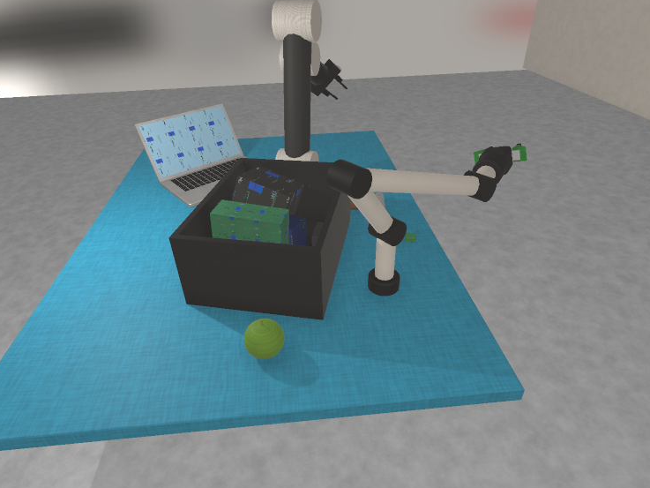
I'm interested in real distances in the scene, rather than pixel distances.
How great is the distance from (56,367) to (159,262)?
335mm

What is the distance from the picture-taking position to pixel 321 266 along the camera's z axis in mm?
805

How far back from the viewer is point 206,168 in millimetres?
1499

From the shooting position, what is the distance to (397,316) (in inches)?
34.70

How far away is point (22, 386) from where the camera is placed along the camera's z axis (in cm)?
75.4

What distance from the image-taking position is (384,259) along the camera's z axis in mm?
893

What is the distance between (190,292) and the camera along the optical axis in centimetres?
90.5

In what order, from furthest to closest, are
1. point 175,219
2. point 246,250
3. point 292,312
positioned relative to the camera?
point 175,219, point 292,312, point 246,250

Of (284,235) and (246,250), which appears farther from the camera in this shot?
(284,235)

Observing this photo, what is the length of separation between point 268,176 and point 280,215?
18.7 centimetres

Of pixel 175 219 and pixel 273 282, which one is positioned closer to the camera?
pixel 273 282

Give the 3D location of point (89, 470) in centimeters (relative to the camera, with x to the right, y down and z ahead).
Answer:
(-69.3, 66.7, 126.4)

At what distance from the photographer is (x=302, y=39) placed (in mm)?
1118

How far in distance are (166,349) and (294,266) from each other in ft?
0.954

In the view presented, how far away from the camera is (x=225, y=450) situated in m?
1.309

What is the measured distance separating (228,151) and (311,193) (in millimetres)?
540

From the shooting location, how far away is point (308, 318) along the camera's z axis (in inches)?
34.71

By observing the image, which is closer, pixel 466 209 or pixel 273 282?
pixel 273 282

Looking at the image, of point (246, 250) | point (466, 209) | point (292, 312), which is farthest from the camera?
point (466, 209)

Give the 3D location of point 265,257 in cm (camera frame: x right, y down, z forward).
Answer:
(-11.3, 2.5, 81.4)

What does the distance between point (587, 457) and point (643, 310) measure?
812 mm

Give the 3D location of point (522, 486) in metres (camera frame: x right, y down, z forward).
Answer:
(0.547, 0.671, 1.205)

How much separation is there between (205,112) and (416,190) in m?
0.999
